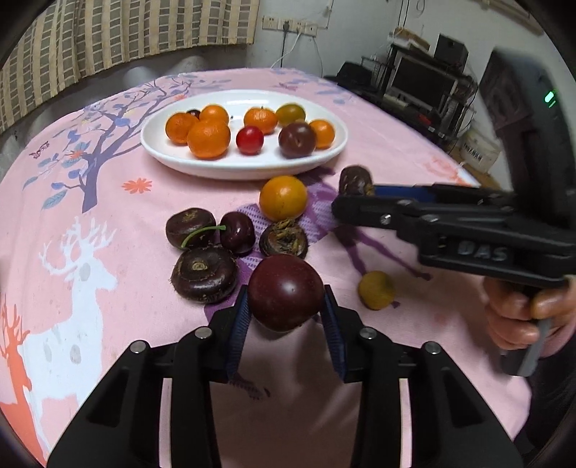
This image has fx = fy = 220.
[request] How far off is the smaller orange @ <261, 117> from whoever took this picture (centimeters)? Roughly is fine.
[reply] approx. 24 centimeters
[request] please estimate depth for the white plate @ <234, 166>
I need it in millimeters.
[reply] approx. 159 millimeters
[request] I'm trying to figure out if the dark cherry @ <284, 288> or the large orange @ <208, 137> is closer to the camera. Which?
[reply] the dark cherry
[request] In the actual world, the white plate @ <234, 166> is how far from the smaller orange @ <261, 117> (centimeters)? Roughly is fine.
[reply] approx. 12 centimeters
